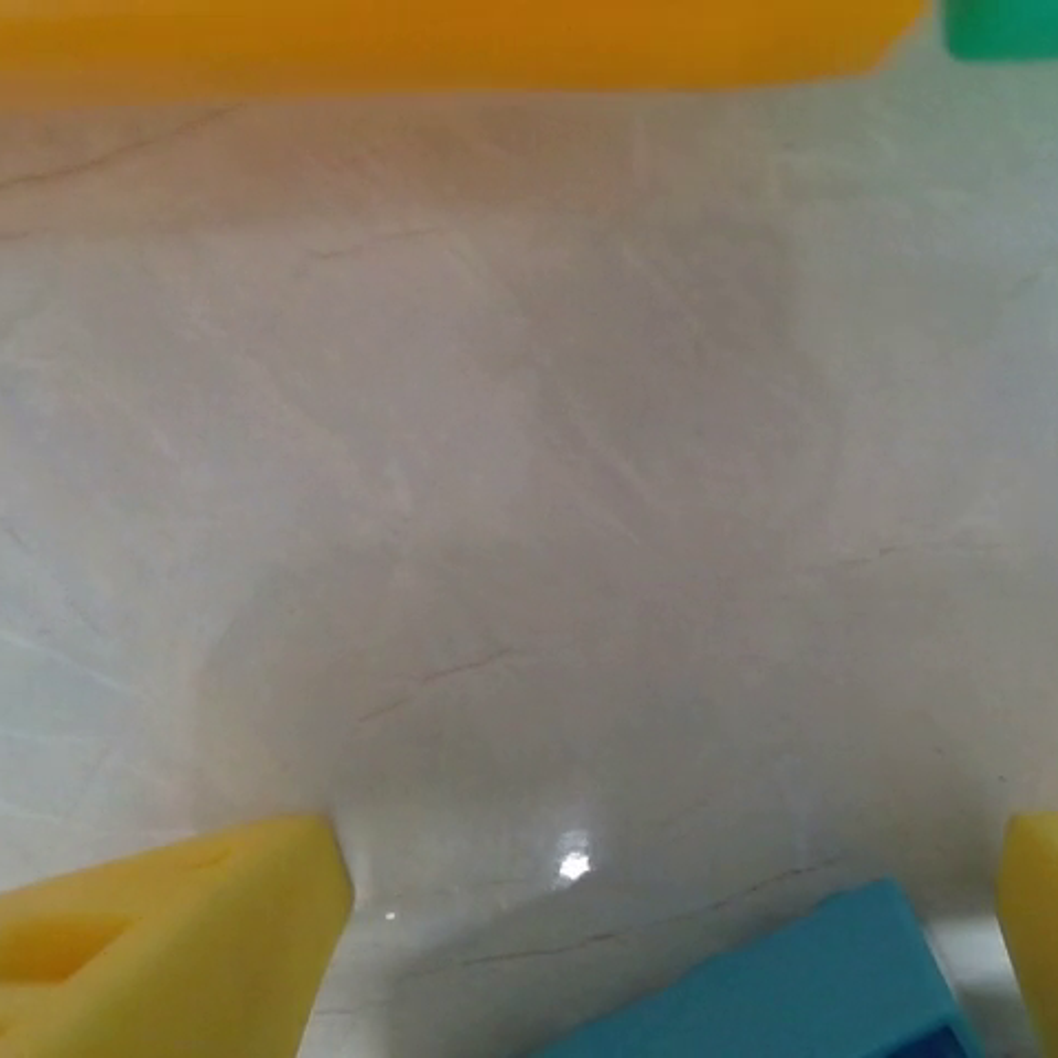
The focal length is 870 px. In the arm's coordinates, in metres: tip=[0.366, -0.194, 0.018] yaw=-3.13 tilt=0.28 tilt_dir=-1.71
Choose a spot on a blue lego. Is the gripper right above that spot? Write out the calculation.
Blue lego: at (847, 981)
Where the gripper would land: (662, 855)
Offset right in the image ≈ 0.018 m
Offset up in the image ≈ -0.008 m
Image right, in the arm's axes = (cos(yaw), sin(yaw)) = (cos(-3.13), sin(-3.13)) = (-1.000, -0.012)
Image up, in the arm's axes = (-sin(yaw), cos(yaw)) = (0.012, -1.000)
Move = offset right × image right + offset up × image up = 0.018 × (-1.000, -0.012) + (-0.008) × (0.012, -1.000) = (-0.018, 0.008) m
Goal = tip + move = (0.366, -0.194) + (-0.018, 0.008) = (0.348, -0.186) m
Distance to move = √((-0.018)² + 0.008²) = 0.01970 m
Lined up (within 0.02 m)? 0.01970 < 0.02, so yes
